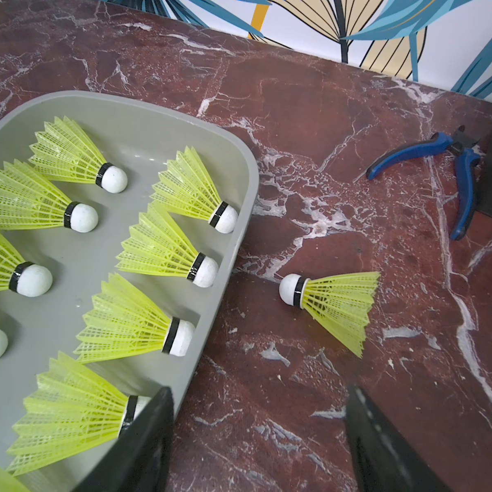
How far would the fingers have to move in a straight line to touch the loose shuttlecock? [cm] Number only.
12.9
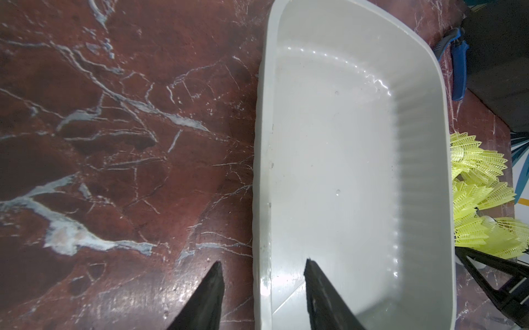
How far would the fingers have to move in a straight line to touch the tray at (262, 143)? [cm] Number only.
7.1
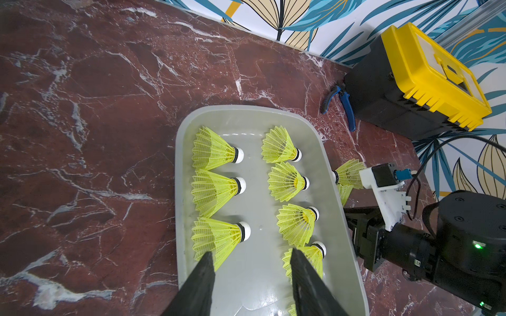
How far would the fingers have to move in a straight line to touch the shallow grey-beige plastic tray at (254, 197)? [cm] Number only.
21.2
